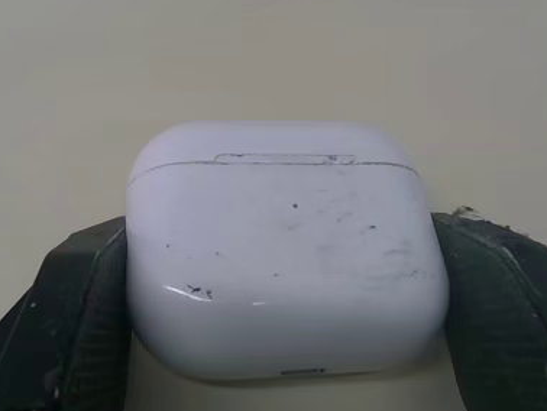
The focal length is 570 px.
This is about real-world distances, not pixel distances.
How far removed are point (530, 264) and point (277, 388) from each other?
0.146 ft

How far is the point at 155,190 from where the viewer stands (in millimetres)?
89

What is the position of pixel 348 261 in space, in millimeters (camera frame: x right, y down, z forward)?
(11, 8, 85)

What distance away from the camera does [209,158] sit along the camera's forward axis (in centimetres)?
9.3

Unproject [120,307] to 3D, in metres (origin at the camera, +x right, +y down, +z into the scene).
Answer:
(-0.022, 0.015, 0.081)

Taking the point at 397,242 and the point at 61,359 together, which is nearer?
the point at 61,359

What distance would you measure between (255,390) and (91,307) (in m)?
0.037

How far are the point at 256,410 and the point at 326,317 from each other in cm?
2.3

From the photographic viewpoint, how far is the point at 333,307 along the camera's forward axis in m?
0.082

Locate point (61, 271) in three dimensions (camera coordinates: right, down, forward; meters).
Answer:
(-0.027, 0.008, 0.071)

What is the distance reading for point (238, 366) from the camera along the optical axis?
0.277ft

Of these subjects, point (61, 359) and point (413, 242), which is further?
point (413, 242)

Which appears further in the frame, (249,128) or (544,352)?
(249,128)

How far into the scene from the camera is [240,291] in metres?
0.081

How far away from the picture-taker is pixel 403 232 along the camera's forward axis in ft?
0.292

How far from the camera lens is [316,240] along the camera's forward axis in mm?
86

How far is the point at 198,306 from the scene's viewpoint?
80 millimetres

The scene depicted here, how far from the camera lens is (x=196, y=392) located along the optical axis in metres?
0.093

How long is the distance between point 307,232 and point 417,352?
0.081 feet

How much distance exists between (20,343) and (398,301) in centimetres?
5.1

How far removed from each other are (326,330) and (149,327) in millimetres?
25
